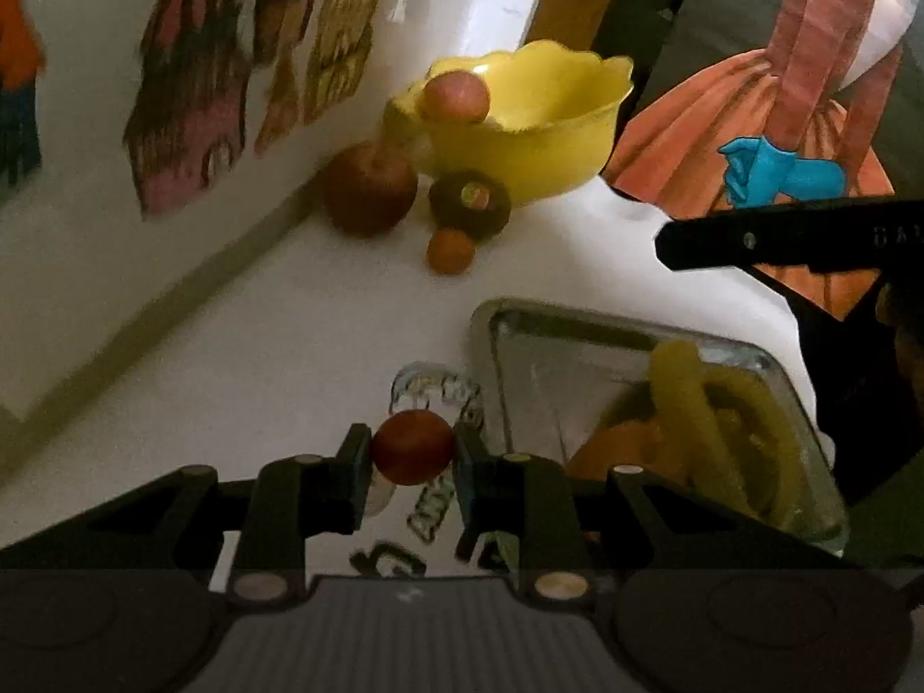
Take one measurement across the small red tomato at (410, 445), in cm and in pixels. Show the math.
True span ≈ 2.2 cm
Edges: (386, 420), (439, 474)
Span in pixels = √((439 − 386)² + (474 − 420)²) = 76 px
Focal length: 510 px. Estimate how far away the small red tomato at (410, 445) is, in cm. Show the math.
Distance from the camera = focal length × true span / span in pixels = 510 × 2.2 / 76 = 14.8 cm
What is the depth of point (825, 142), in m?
0.608
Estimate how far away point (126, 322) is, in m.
0.214
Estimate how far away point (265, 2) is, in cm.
21.1
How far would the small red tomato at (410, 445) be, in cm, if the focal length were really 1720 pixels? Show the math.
Distance from the camera = focal length × true span / span in pixels = 1720 × 2.2 / 76 = 49.8 cm
